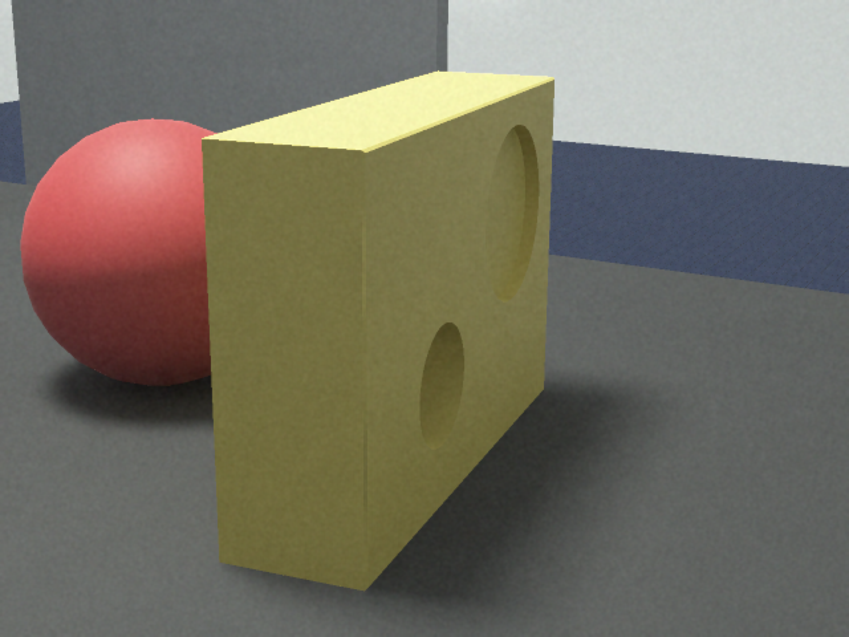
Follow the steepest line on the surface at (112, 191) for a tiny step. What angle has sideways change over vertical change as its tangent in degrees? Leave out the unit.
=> 40
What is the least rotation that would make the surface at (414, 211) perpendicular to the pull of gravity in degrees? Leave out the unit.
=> 90
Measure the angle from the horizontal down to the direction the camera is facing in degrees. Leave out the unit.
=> 17
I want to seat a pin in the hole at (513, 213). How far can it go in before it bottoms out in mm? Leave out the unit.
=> 3
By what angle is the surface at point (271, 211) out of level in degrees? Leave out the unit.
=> 90
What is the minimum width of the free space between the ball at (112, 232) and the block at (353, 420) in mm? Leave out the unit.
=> 31
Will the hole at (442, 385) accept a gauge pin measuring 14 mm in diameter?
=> yep
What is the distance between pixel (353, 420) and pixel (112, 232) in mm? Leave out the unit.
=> 101
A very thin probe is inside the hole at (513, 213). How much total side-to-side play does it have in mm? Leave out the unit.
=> 39
